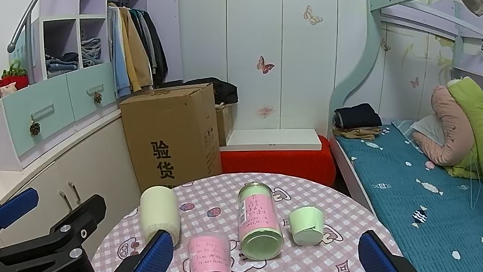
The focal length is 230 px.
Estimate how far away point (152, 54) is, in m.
1.296
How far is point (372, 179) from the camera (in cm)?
106.2
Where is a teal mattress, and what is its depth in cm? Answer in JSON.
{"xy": [434, 205], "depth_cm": 84.4}
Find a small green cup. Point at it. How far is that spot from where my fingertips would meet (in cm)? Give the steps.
Where the fingertips would meet: pixel (265, 231), depth ≈ 12.9 cm
Small green cup: pixel (306, 226), depth ≈ 35.4 cm
Ahead = object depth - fingertip depth = 35.4 - 12.9 = 22.5 cm
Right of the fingertips ≈ 6.5 cm
Down from the fingertips ≈ 5.6 cm
Straight-line distance = √(ahead² + right² + down²) = √(22.5² + 6.5² + 5.6²) = 24.1 cm
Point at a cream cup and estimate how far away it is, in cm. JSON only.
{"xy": [158, 214], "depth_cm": 35.7}
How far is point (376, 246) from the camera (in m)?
0.091
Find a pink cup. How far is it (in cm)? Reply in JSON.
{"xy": [210, 260], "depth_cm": 29.3}
